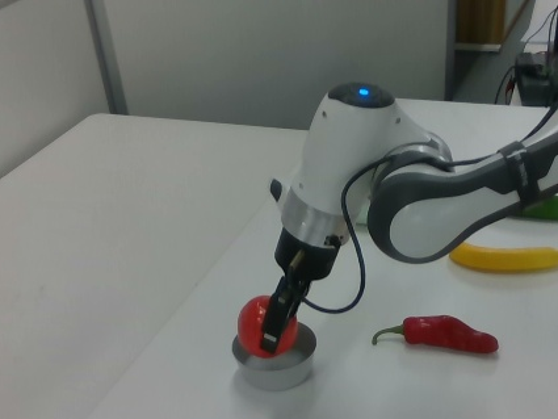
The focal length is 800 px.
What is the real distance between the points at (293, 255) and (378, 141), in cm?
17.4
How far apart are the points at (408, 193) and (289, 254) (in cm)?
20.0
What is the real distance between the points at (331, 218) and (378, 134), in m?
0.11
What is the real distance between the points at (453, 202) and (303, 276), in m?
0.23
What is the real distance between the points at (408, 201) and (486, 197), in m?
0.08
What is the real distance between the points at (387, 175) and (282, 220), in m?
0.15
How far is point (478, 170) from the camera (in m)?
0.80
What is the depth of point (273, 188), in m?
0.98
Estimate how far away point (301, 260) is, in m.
0.95
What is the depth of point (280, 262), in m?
0.97
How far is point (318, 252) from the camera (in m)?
0.94
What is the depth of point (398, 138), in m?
0.87
